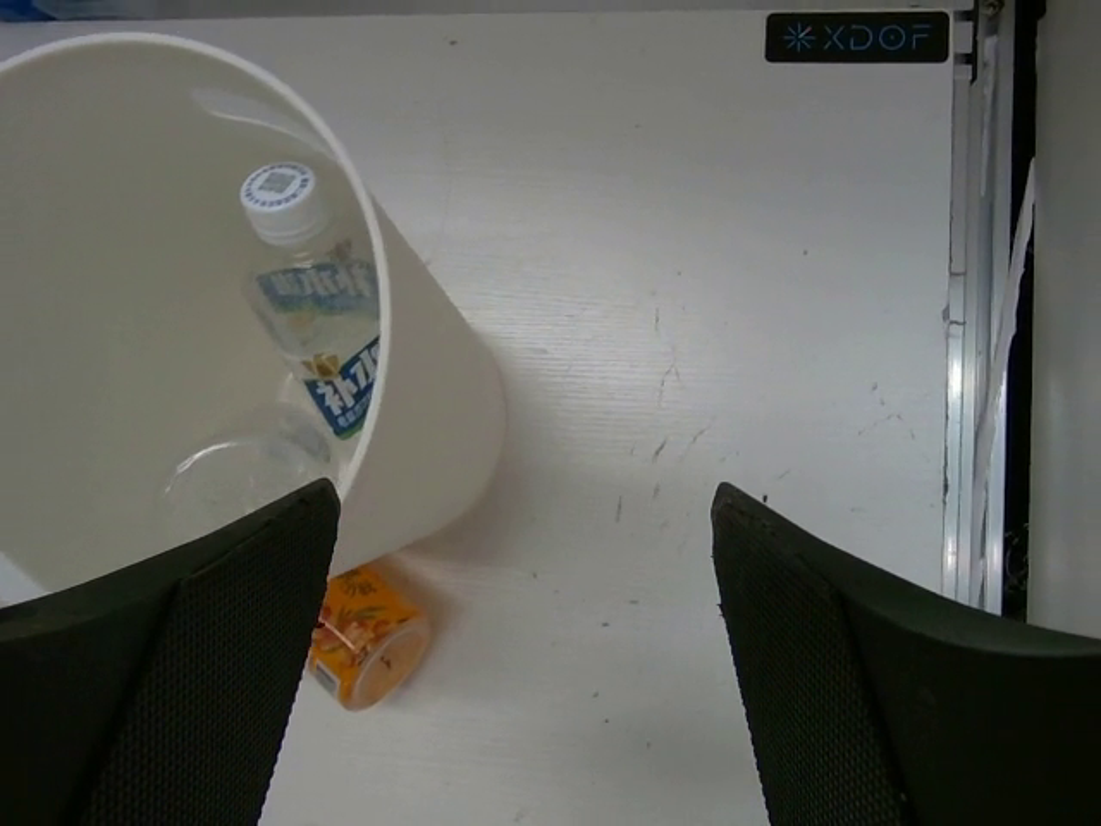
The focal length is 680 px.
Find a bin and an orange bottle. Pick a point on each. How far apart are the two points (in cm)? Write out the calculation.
Bin: pixel (439, 396), depth ≈ 25.2 cm
Orange bottle: pixel (365, 637), depth ≈ 35.7 cm
Offset in the image plane ≈ 13.6 cm
Depth offset = 35.7 - 25.2 = 10.5 cm
Total distance = √(offset in the image plane² + depth offset²) = √(13.6² + 10.5²) = 17.2 cm
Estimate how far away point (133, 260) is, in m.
0.29
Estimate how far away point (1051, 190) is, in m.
0.42
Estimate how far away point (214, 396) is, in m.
0.35
